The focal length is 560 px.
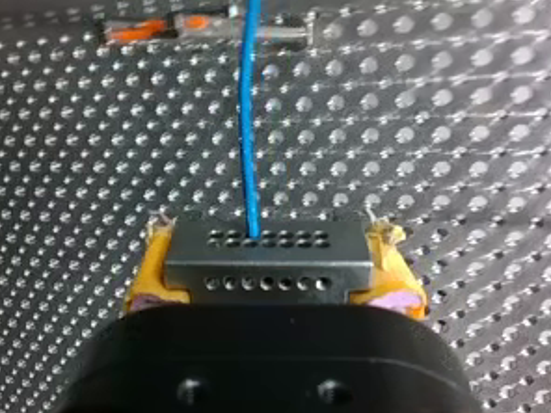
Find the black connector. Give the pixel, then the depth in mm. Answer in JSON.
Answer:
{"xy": [265, 257], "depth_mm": 112}

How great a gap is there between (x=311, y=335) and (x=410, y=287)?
1.63 inches

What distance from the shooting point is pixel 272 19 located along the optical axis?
0.36 metres

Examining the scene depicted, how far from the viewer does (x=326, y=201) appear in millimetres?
377

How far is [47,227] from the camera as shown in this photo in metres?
0.47

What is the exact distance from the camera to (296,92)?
365 millimetres

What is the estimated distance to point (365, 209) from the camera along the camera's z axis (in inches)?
14.43

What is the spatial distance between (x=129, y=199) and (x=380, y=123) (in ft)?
0.67

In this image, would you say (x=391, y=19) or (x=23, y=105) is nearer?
(x=391, y=19)

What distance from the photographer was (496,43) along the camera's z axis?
1.040 ft

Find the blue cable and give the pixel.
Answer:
(246, 105)

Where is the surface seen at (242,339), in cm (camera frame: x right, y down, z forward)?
(-0.5, 2.0, 8.2)

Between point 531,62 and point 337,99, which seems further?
point 337,99

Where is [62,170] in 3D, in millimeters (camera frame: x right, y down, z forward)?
(-171, -29, 450)

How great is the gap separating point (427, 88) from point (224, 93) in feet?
0.44

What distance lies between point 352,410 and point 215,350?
2.1 cm

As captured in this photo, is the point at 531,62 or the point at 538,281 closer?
the point at 531,62

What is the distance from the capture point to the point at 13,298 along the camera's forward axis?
507mm

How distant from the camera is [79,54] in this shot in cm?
41.7
